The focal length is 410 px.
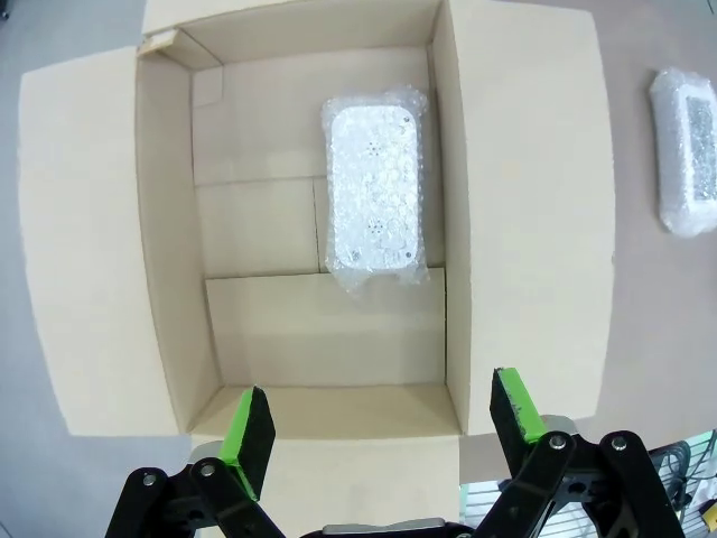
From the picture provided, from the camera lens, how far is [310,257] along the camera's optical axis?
1.297ft

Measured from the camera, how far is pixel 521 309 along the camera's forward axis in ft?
0.94

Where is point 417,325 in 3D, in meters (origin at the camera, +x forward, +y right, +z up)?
(0.399, 0.059, -0.053)

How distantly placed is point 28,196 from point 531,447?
1.276 ft

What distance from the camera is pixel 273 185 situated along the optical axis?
38.4cm

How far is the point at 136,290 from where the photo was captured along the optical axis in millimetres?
301

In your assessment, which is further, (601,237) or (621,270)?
(621,270)

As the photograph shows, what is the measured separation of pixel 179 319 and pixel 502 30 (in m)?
0.36

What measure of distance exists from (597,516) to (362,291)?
32.4 cm

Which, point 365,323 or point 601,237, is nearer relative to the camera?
point 601,237

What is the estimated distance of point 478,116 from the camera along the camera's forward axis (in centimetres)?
26.1

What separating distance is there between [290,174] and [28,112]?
26.4 centimetres

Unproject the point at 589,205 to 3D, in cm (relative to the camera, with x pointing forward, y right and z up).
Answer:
(26.7, 17.3, 5.0)

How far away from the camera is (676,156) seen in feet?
1.02

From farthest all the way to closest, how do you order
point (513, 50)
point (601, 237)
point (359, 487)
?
1. point (359, 487)
2. point (601, 237)
3. point (513, 50)

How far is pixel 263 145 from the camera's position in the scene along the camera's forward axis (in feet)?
1.24

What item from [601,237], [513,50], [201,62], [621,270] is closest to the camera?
[513,50]

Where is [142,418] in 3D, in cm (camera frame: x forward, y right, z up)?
(31.9, -19.8, -13.4)

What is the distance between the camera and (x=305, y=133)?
0.37 metres

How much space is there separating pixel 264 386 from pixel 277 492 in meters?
0.13

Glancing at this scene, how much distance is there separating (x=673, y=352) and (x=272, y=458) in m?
0.48

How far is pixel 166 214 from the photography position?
33.2cm

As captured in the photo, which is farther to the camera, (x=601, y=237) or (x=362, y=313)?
(x=362, y=313)
